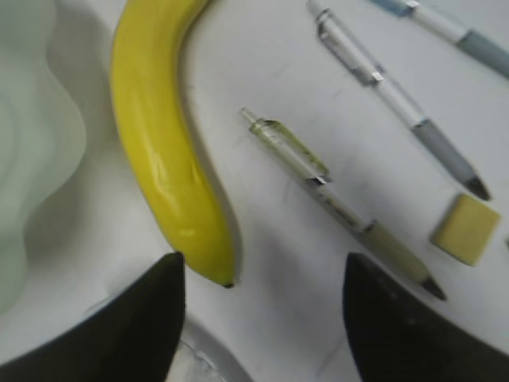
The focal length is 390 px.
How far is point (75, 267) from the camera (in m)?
0.219
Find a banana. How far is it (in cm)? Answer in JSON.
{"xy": [156, 139], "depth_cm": 19.2}
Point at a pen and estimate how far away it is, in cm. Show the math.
Location: (294, 155)
Edges: (248, 110), (433, 295)
Apparent span = √((433 − 248)² + (295 − 110)²) = 262 px
True span ≈ 14.4 cm
Depth = focal length × true span / apparent span = 390 × 14.4 / 262 = 21.4 cm
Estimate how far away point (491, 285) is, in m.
0.213
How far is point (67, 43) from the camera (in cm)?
22.9
